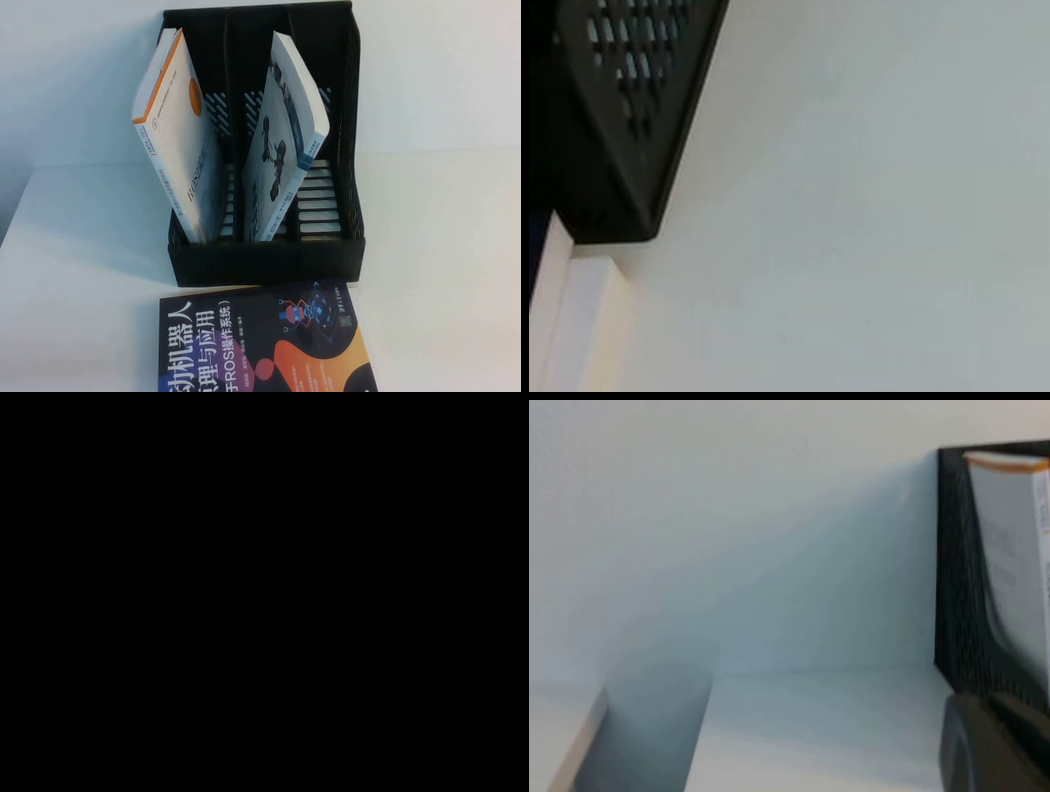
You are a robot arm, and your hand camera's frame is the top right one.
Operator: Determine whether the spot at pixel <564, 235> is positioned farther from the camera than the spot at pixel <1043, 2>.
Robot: No
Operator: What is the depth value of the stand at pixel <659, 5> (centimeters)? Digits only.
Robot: 46.1
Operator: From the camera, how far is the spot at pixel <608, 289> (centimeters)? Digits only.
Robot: 41.6
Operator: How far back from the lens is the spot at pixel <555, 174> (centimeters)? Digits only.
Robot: 42.0
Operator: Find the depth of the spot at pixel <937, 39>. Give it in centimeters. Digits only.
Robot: 49.4
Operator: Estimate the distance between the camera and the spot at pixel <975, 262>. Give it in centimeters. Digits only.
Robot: 41.2
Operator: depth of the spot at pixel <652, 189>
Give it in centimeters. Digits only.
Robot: 45.0
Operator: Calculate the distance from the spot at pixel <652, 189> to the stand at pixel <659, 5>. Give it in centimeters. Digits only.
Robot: 7.1
